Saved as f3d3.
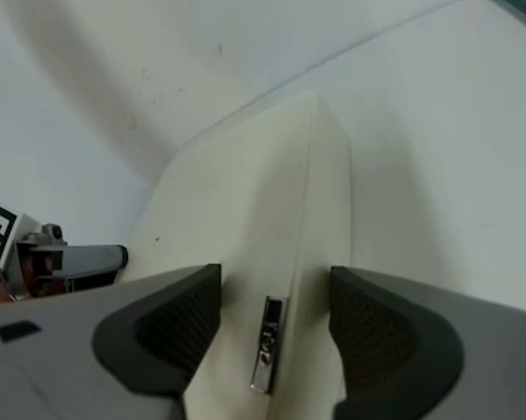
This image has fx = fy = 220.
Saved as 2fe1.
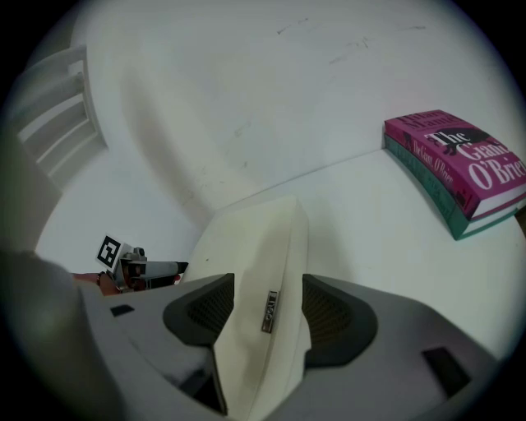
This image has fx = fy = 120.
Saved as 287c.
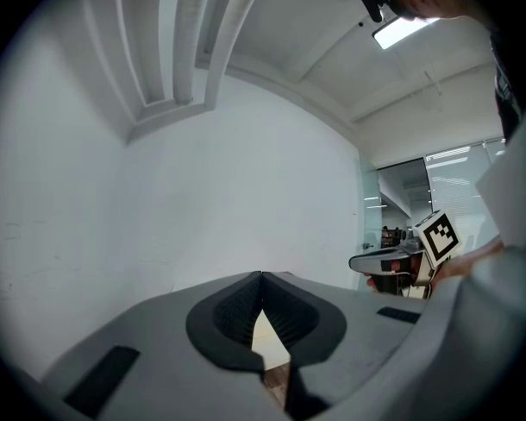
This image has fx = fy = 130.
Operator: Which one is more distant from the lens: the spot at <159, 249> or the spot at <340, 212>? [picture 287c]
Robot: The spot at <340, 212>.
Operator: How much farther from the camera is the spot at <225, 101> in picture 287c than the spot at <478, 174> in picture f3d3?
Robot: 0.770 metres.
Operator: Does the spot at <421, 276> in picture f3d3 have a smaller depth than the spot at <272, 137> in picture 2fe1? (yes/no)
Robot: Yes.
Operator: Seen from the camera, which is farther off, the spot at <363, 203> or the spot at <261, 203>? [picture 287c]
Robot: The spot at <363, 203>.
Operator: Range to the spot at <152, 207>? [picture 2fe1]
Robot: 0.668 metres.
